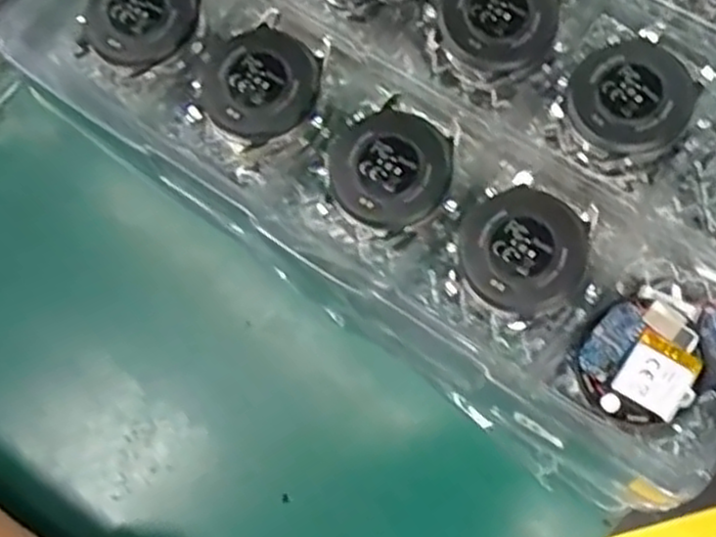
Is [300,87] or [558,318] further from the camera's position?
[300,87]

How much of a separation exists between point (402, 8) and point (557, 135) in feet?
0.251

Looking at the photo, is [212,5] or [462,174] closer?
[462,174]

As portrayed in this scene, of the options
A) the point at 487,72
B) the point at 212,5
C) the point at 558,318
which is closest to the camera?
the point at 558,318

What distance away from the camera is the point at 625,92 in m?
0.264

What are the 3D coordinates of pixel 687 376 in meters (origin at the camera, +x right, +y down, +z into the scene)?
(0.108, 0.035, 0.237)

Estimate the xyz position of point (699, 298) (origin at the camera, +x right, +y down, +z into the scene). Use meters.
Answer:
(0.119, 0.010, 0.253)

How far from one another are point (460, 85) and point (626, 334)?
112 millimetres

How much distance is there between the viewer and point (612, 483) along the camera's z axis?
0.250 m

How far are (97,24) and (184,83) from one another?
42 mm

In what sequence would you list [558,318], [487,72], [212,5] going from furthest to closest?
[212,5]
[487,72]
[558,318]

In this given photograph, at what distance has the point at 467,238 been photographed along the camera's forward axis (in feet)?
0.870

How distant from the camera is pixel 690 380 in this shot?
0.238 metres

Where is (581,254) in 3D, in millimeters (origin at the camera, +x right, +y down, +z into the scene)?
(76, -5, 253)

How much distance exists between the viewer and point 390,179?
0.894 ft

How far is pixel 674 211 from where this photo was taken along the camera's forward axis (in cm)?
26.0

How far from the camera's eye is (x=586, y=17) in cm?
28.3

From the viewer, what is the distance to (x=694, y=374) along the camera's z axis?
237 millimetres

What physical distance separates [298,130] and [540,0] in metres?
0.101

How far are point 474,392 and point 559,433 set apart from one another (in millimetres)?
33

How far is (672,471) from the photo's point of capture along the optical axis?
0.239 meters

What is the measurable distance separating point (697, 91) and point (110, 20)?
0.221 meters
